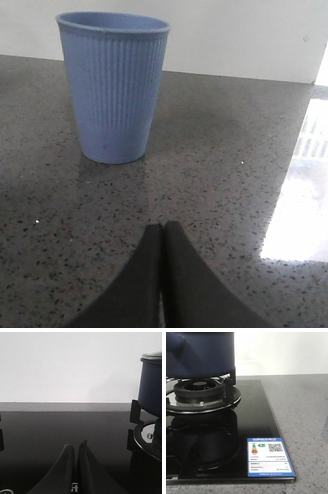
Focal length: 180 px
What depth would a depth sensor at the camera report for the surface at (75, 478)?

I'd estimate 15.0 centimeters.

Farther one, the surface at (91, 336) or the surface at (97, 457)?

The surface at (91, 336) is further away.

Compute the norm of the vector from the surface at (75, 478) to the surface at (32, 384).

Around 44.4 centimeters, point to point.

If you measured from the camera, would the surface at (50, 354) or the surface at (149, 359) be closer?

The closer one is the surface at (149, 359).

Looking at this photo, what's the depth of the surface at (94, 488)?

It's about 6.7 centimeters away.

What's the distance from my viewpoint to the surface at (32, 384)?

Somewhere near 54.7 centimeters.

